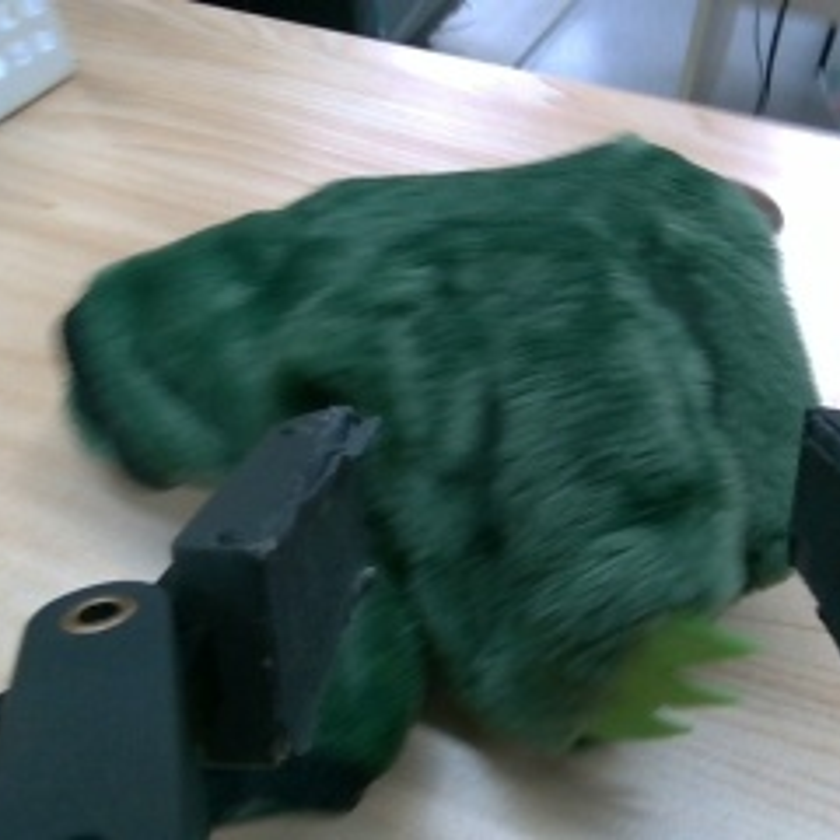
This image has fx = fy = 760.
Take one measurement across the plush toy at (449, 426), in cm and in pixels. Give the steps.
True span ≈ 13.1 cm
Endpoints: (393, 181), (520, 738)
Span in pixels = sqrt((520 - 393)^2 + (738 - 181)^2) = 571 px
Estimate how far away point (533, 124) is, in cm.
35.5
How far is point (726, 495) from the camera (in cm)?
13.5
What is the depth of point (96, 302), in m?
0.196
